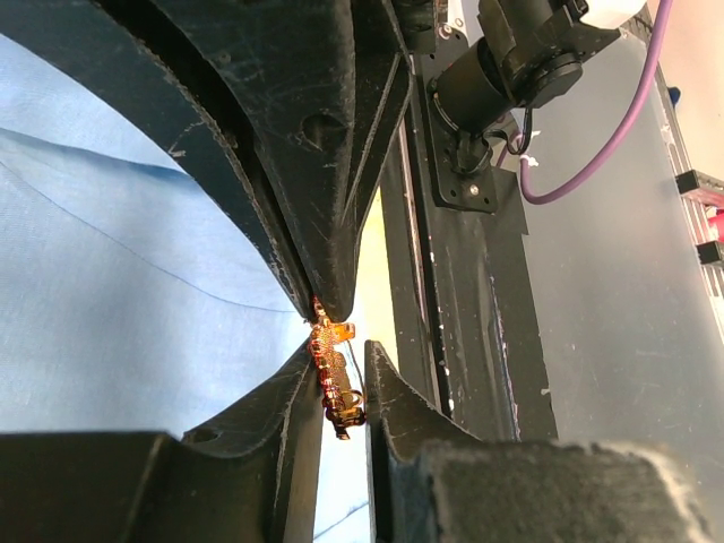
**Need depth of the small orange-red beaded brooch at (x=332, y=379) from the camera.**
Approx. 12.3 cm.

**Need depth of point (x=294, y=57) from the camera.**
Approx. 6.1 cm.

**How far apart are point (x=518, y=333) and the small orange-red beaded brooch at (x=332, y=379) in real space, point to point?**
Approx. 29.3 cm.

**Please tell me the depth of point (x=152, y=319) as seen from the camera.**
Approx. 22.9 cm.

